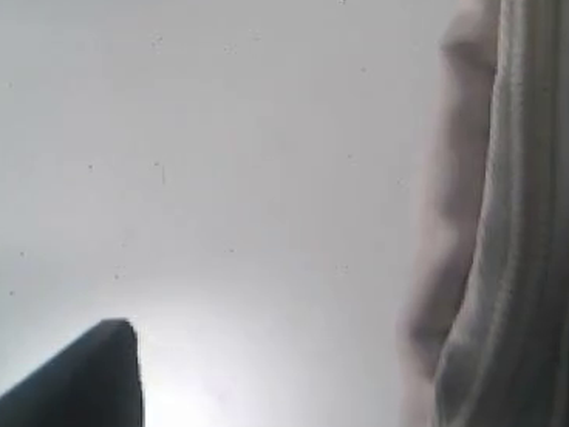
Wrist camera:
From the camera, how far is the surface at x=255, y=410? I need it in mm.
About 343 millimeters.
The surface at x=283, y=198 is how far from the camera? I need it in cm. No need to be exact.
About 34 centimeters.
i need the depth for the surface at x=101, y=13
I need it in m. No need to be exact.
About 0.49 meters.
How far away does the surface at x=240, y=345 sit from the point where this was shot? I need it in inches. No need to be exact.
About 14 inches.
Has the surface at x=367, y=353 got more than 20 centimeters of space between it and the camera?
Yes.
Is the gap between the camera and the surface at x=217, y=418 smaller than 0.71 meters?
Yes.
